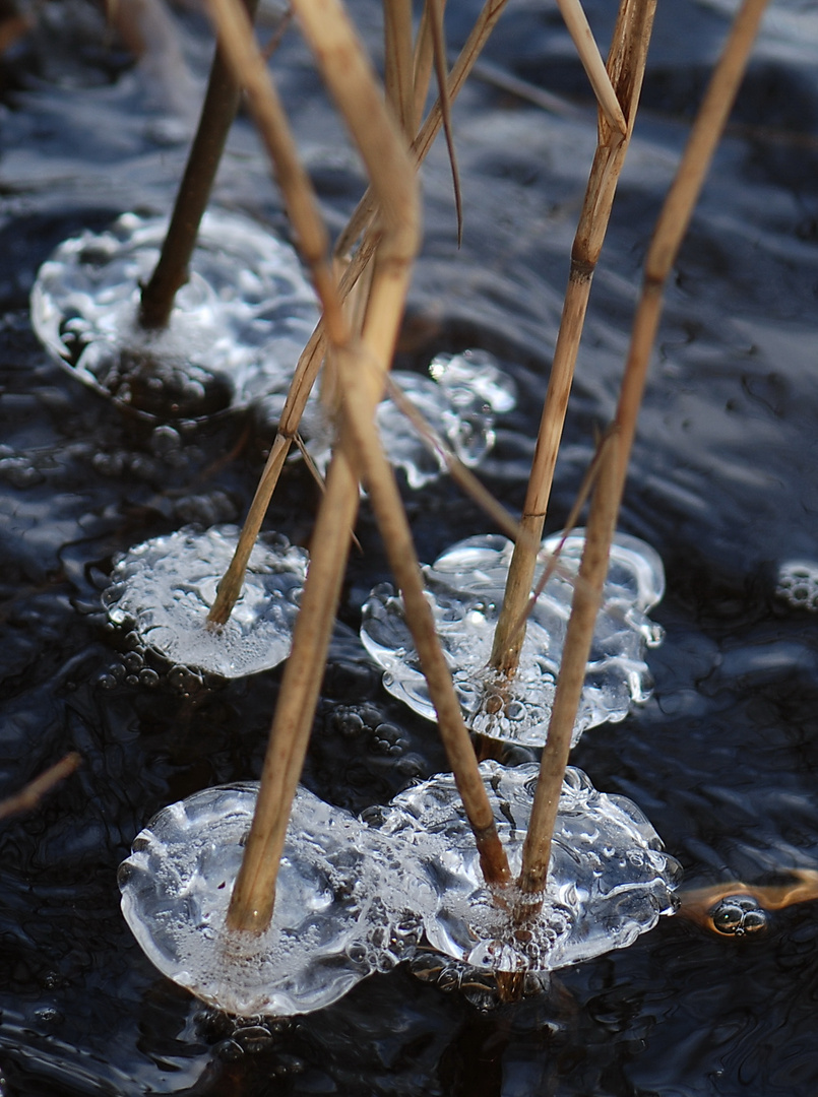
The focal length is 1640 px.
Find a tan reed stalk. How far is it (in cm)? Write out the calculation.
Pixel: (423, 619)
Opposite edges: (343, 360), (502, 887)
Size in pixels = sqrt((502 - 343)**2 + (887 - 360)**2) = 550 px
Physical size ~ 8.5 cm
Distance = focal length * physical size / size in pixels = 1640 * 8.5 / 550 = 25.3 cm
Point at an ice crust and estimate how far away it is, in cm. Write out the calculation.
Pixel: (310, 910)
Opposite edges: (121, 889), (420, 921)
Size in pixels = sqrt((420 - 121)**2 + (921 - 889)**2) = 301 px
Physical size ~ 5.7 cm
Distance = focal length * physical size / size in pixels = 1640 * 5.7 / 301 = 31.1 cm
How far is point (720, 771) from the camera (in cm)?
36.5
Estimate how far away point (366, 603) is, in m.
0.391
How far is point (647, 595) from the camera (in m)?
0.406
